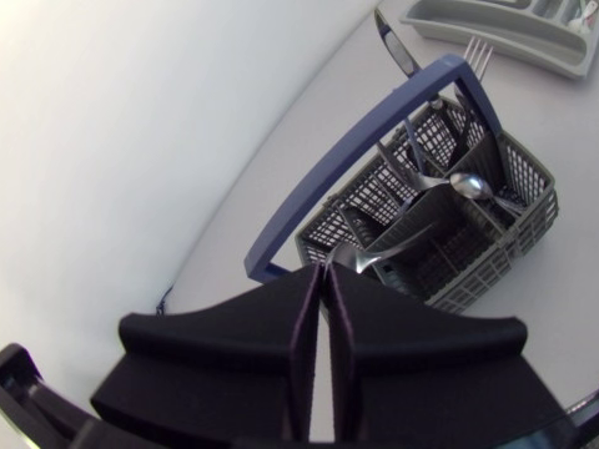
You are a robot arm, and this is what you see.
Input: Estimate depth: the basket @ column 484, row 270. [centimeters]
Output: approximately 18.3 centimeters
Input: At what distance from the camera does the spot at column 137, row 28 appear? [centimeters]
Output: approximately 41.7 centimeters
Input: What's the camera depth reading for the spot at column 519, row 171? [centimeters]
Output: approximately 19.0 centimeters
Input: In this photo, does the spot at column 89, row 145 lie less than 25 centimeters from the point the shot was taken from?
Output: no
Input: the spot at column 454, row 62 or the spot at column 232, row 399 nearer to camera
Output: the spot at column 232, row 399
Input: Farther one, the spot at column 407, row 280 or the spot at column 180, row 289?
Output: the spot at column 180, row 289
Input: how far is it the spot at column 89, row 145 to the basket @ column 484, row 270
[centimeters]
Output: approximately 74.6 centimeters
